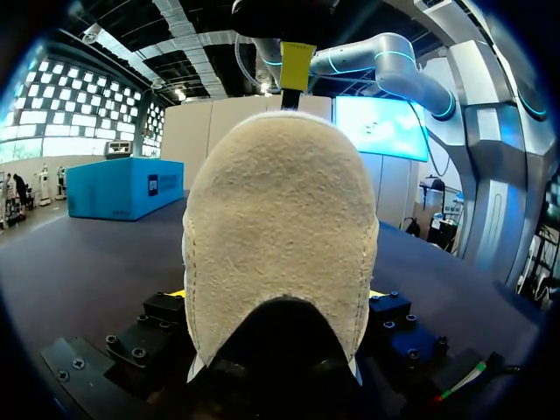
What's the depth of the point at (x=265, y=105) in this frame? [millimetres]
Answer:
approx. 2037 millimetres
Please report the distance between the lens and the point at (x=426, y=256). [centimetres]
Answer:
approx. 24.1 centimetres
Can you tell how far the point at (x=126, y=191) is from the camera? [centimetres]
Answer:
approx. 29.9 centimetres
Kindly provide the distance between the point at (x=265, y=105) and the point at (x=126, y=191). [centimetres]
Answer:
approx. 218.8 centimetres
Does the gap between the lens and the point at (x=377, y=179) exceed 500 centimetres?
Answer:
no
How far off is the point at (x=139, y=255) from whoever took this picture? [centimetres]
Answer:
approx. 19.3 centimetres
